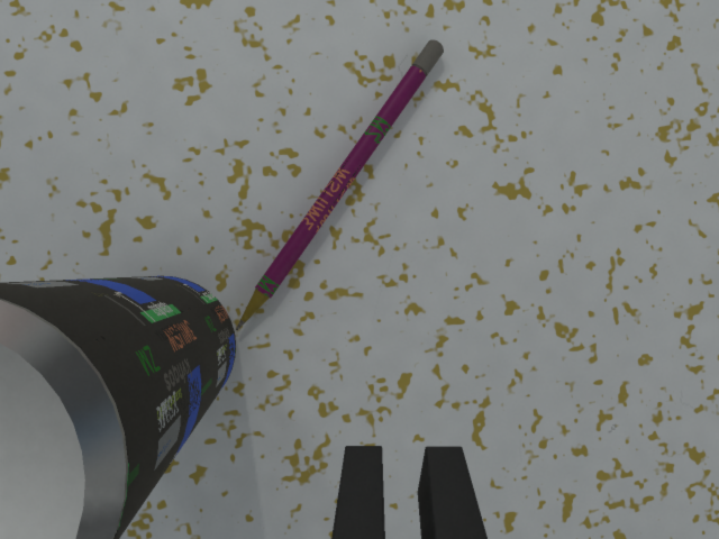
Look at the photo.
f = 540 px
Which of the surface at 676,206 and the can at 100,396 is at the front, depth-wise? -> the can at 100,396
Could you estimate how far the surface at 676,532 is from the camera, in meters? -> around 0.225 m
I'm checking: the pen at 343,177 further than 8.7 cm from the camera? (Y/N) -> Y
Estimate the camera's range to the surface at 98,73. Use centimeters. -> around 20.0 cm
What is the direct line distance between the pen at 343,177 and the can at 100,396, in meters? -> around 0.141 m
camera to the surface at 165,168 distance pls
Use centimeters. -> around 20.3 cm
